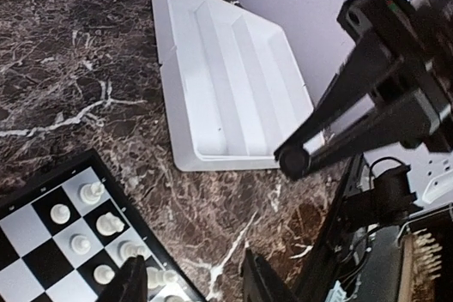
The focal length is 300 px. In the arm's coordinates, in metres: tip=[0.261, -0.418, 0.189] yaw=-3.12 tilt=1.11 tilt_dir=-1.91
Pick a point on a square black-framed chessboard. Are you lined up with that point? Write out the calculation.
Square black-framed chessboard: pixel (8, 262)
Where the gripper would land if lowered straight down: (81, 269)
Error right in the picture ≈ -0.059 m
Error up in the picture ≈ -0.006 m (as if seen from straight overhead; perspective puts the point's pixel above the landing spot)
Picture right, in the arm's axes = (cos(yaw), sin(yaw)) = (cos(-3.12), sin(-3.12)) = (-1.000, -0.022)
Picture up, in the arm's axes = (-sin(yaw), cos(yaw)) = (0.022, -1.000)
Move = error right × picture right + error up × picture up = -0.059 × (-1.000, -0.022) + (-0.006) × (0.022, -1.000) = (0.059, 0.007) m
New position = tip + move = (0.261, -0.418) + (0.059, 0.007) = (0.320, -0.411) m
Length of the move = √(0.059² + 0.007²) = 0.059 m
Lined up (within 0.02 m)? 0.059 ≥ 0.02, so no
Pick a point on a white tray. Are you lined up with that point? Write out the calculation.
White tray: pixel (200, 51)
Where the gripper would land if lowered straight down: (81, 269)
Error right in the picture ≈ 0.128 m
Error up in the picture ≈ 0.299 m
Picture right, in the arm's axes = (cos(yaw), sin(yaw)) = (cos(-3.12), sin(-3.12)) = (-1.000, -0.022)
Picture up, in the arm's axes = (-sin(yaw), cos(yaw)) = (0.022, -1.000)
Move = error right × picture right + error up × picture up = 0.128 × (-1.000, -0.022) + 0.299 × (0.022, -1.000) = (-0.121, -0.302) m
New position = tip + move = (0.261, -0.418) + (-0.121, -0.302) = (0.140, -0.720) m
Length of the move = √((-0.121)² + (-0.302)²) = 0.325 m
Lined up (within 0.02 m)? 0.325 ≥ 0.02, so no
